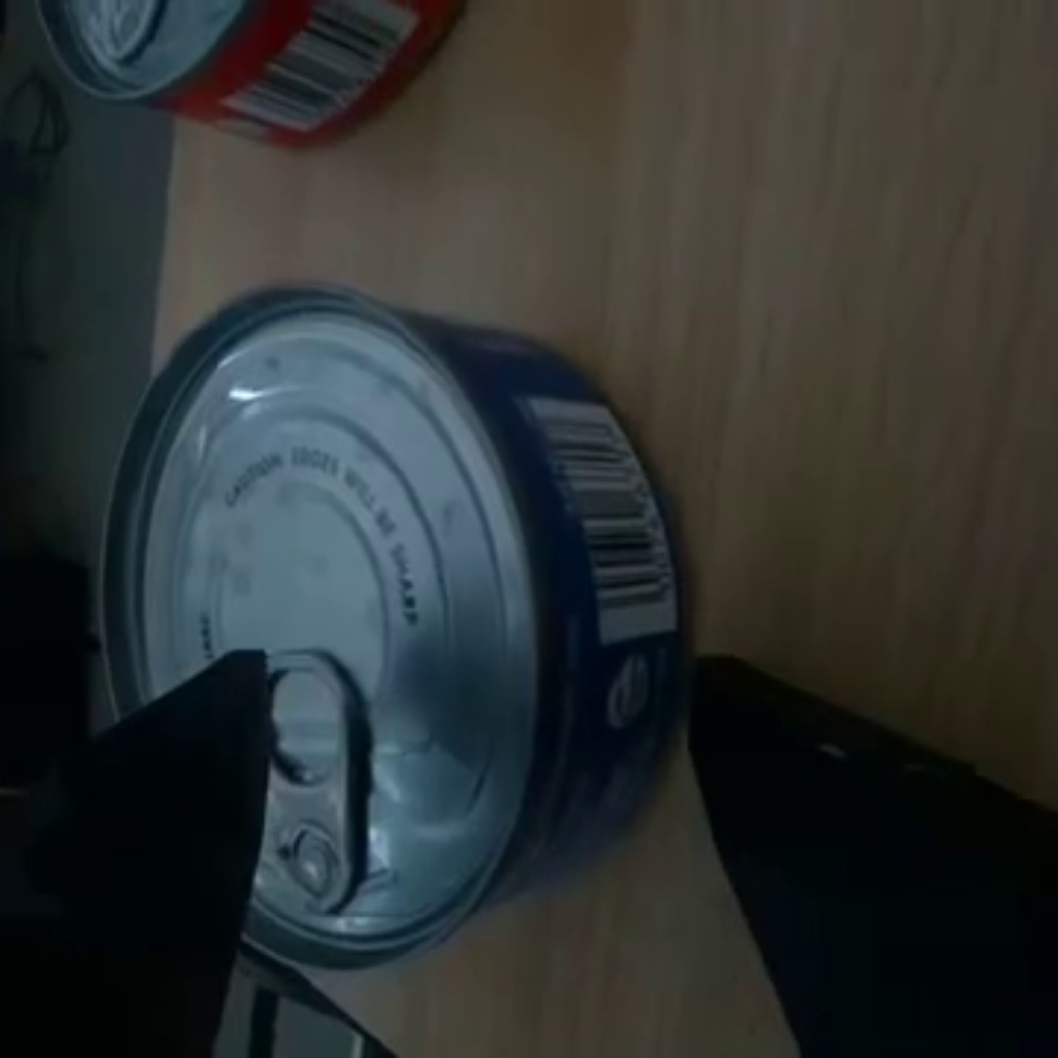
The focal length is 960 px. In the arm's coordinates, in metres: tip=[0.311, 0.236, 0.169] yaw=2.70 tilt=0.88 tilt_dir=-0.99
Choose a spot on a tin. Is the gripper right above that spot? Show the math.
Tin: at (271, 69)
Going straight down, the gripper lands at: (499, 703)
Error right in the picture ≈ -0.037 m
Error up in the picture ≈ 0.089 m
Picture right, in the arm's axes = (cos(yaw), sin(yaw)) = (cos(2.70), sin(2.70)) = (-0.904, 0.427)
Picture up, in the arm's axes = (-sin(yaw), cos(yaw)) = (-0.427, -0.904)
Move = error right × picture right + error up × picture up = -0.037 × (-0.904, 0.427) + 0.089 × (-0.427, -0.904) = (-0.005, -0.096) m
Goal = tip + move = (0.311, 0.236) + (-0.005, -0.096) = (0.306, 0.140) m
Distance to move = √((-0.005)² + (-0.096)²) = 0.096 m
Lined up (within 0.02 m)? 0.096 ≥ 0.02, so no
